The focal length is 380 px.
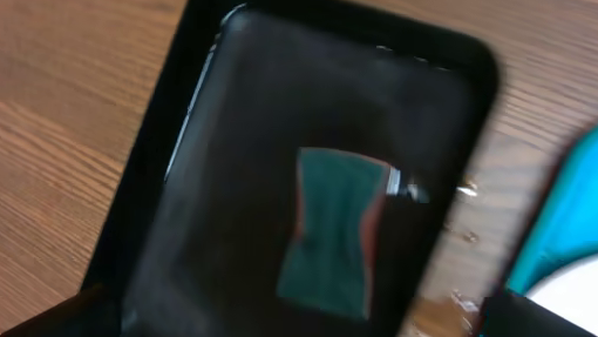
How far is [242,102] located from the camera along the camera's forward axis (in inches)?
10.28

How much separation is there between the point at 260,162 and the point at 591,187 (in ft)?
0.647

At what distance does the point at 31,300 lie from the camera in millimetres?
299

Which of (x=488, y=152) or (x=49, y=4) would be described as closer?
(x=488, y=152)

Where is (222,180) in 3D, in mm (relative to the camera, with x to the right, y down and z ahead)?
(-53, 8, 262)

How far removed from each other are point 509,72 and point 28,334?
9.93 inches

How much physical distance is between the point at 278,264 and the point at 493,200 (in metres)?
0.139

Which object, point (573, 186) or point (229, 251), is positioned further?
point (229, 251)

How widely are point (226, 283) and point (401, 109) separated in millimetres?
162

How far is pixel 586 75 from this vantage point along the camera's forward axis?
21.7 cm

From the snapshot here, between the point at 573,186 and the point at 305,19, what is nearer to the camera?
the point at 573,186

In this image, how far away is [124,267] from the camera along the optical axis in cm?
26.5

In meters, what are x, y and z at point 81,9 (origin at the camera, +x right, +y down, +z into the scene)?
(-0.173, -0.126, 0.304)

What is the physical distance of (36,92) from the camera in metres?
0.310

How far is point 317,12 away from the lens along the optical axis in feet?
0.778

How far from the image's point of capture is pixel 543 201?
0.717ft

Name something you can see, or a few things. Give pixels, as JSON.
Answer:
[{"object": "block", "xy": [331, 235]}]

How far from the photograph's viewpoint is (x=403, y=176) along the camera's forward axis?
23.4cm
